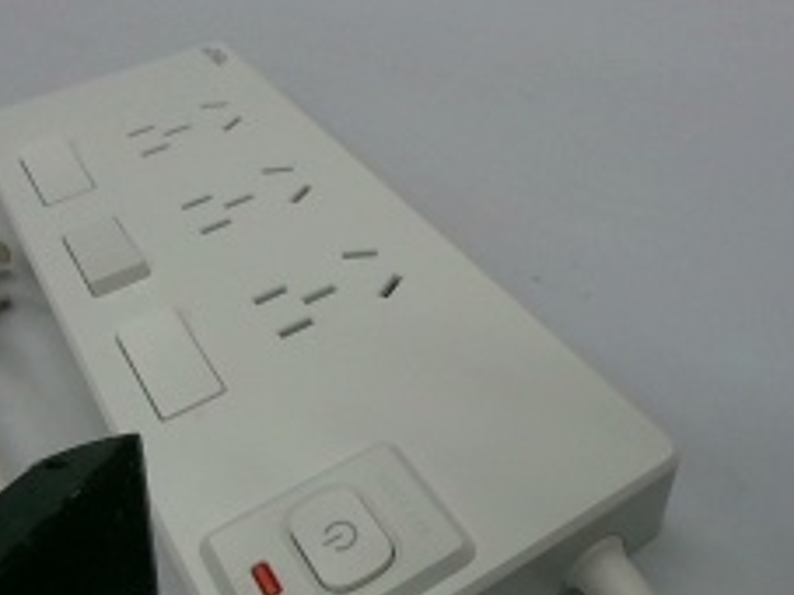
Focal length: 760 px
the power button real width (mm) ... 13
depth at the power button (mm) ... 125
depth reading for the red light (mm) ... 121
